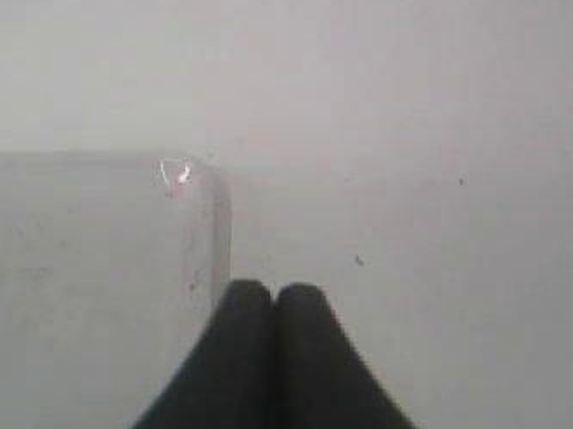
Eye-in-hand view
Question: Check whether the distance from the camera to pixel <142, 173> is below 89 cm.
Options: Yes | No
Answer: Yes

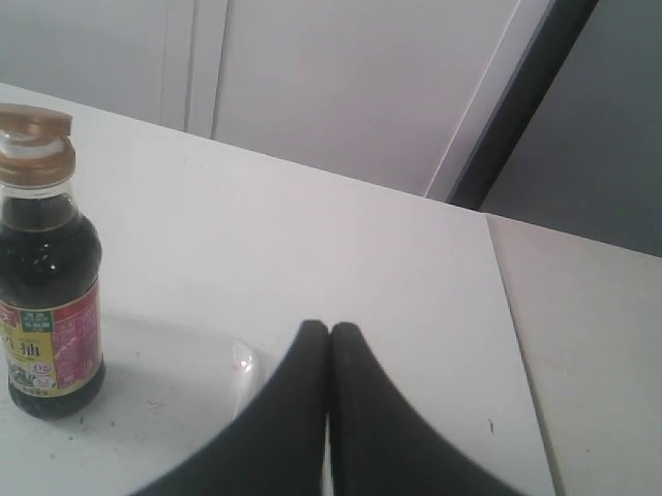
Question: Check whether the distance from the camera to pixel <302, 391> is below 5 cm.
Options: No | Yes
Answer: No

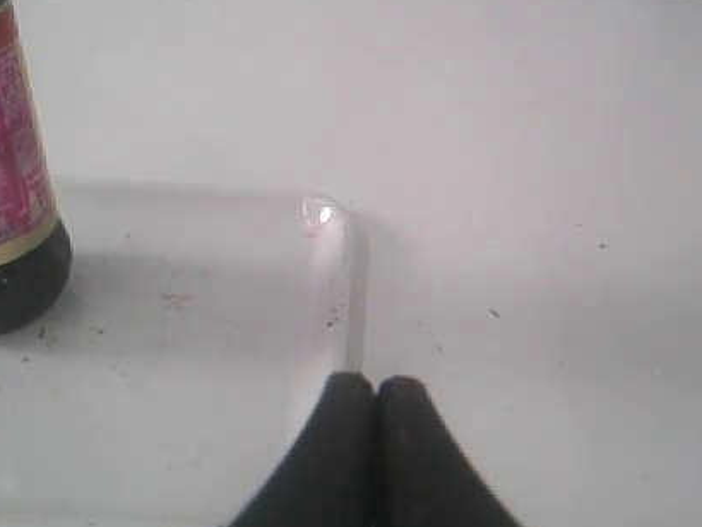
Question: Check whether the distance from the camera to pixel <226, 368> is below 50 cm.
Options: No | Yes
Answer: Yes

